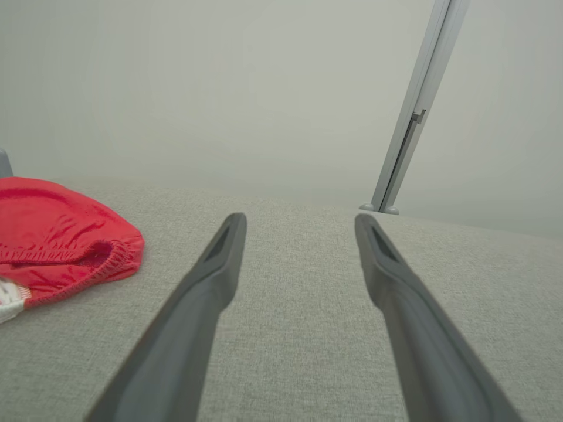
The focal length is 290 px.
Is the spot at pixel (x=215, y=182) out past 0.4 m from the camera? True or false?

True

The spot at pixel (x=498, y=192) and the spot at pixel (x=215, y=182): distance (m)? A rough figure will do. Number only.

0.76

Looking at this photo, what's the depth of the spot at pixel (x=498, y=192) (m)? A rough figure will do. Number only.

0.71

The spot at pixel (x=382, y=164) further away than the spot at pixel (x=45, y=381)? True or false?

True

